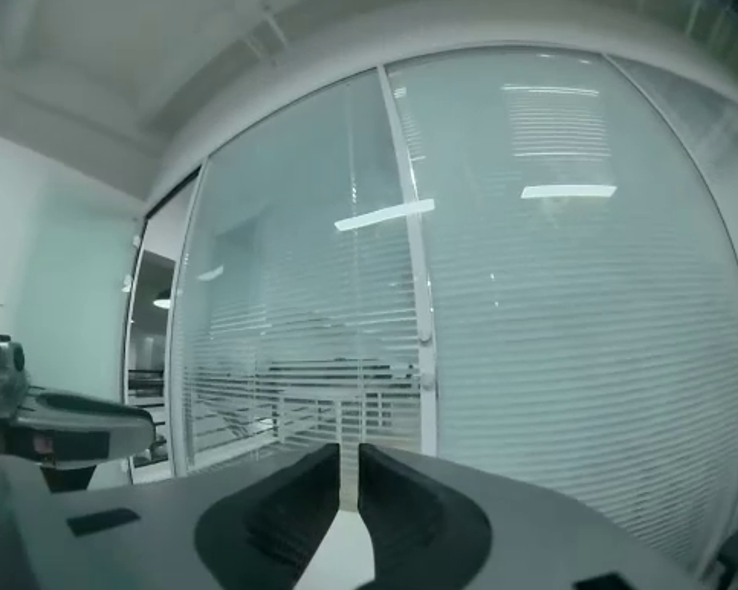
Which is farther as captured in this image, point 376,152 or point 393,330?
point 376,152

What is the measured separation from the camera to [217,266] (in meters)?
0.818

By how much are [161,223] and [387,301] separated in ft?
6.877

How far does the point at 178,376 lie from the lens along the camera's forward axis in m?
0.779

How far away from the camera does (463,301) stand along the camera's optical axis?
19.33 inches

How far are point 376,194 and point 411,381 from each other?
1.663 ft

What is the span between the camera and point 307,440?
1.683 ft

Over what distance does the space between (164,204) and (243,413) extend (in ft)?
5.596

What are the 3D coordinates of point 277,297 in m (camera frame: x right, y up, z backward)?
(-0.276, -0.003, -0.668)

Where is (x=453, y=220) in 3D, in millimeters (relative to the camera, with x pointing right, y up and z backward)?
(205, 184, -549)

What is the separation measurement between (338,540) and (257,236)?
2.954 ft

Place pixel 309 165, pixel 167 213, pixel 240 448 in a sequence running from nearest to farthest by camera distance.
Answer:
pixel 240 448 < pixel 309 165 < pixel 167 213

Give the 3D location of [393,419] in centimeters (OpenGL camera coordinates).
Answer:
(5.7, -27.5, -46.5)

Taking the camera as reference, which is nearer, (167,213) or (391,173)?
(391,173)

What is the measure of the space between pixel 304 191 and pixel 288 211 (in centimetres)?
8.8

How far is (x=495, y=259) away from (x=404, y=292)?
22.3 centimetres

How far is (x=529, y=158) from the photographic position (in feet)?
1.736

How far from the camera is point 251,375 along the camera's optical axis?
63.0cm

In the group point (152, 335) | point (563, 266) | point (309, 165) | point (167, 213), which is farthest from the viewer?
point (152, 335)

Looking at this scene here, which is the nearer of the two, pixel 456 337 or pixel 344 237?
pixel 456 337

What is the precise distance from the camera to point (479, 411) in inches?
16.36

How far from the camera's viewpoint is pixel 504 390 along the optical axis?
41.2 cm

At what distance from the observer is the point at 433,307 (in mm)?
508
